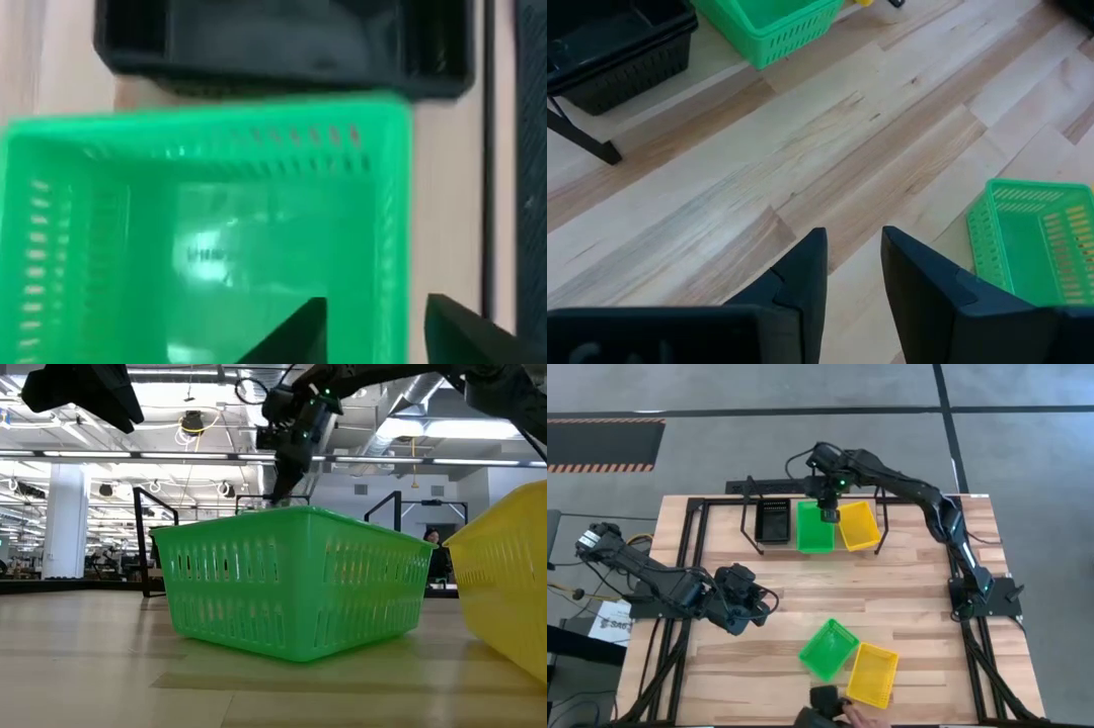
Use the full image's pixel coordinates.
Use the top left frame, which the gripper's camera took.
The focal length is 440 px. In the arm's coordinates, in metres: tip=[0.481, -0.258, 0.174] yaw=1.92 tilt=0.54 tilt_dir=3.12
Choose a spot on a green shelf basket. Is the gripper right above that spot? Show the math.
Green shelf basket: pixel (190, 265)
Spot straight below the gripper: (292, 306)
Offset right in the image: about -0.060 m
Offset up in the image: about 0.023 m
Image right, in the arm's axes = (cos(yaw), sin(yaw)) = (cos(1.92), sin(1.92)) = (-0.342, 0.940)
Image up, in the arm's axes = (-sin(yaw), cos(yaw)) = (-0.940, -0.342)
Move = offset right * image right + offset up * image up = -0.060 * (-0.342, 0.940) + 0.023 * (-0.940, -0.342) = (-0.001, -0.064) m
New position = tip + move = (0.481, -0.258) + (-0.001, -0.064) = (0.480, -0.322) m
Distance to move = sqrt((-0.001)^2 + (-0.064)^2) = 0.064 m
Lined up (within 0.02 m)? 0.064 >= 0.02, so no
